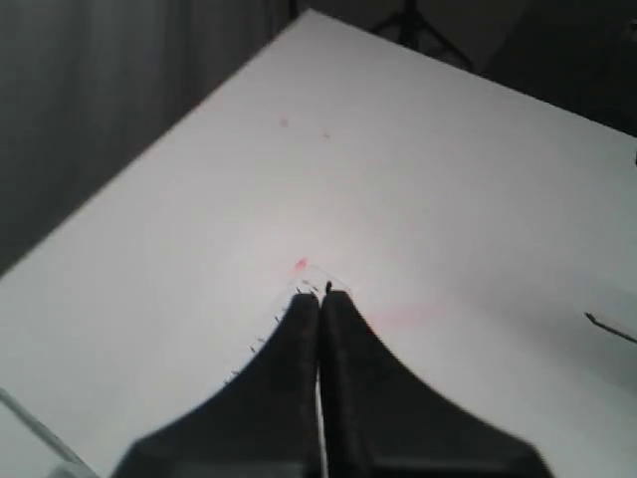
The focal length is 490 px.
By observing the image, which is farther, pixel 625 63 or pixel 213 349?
pixel 625 63

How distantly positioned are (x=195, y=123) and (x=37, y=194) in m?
0.426

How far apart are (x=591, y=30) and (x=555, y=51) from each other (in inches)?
5.85

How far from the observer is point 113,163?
113.5 cm

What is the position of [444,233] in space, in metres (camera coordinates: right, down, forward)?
(0.170, 0.022, 0.655)

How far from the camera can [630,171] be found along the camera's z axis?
0.721 metres

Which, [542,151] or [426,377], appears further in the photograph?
[542,151]

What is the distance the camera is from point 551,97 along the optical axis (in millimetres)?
1986

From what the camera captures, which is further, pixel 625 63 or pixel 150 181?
pixel 625 63

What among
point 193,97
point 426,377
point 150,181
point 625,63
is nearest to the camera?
point 426,377

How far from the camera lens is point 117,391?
0.531m

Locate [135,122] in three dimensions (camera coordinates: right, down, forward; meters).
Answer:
(-0.417, -0.216, 1.136)

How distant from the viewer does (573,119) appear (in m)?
0.782

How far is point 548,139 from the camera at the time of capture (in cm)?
75.5

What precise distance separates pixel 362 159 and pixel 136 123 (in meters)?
0.649

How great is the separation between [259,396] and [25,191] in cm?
103.2

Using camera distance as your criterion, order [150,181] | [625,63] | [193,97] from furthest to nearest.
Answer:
[625,63] → [193,97] → [150,181]

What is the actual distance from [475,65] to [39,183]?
1971 millimetres

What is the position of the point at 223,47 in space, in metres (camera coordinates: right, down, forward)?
(-0.242, -0.439, 1.275)

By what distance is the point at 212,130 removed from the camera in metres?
0.764

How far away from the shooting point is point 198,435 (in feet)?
0.192

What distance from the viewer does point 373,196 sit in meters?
0.689

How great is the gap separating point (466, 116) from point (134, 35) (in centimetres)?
69.0
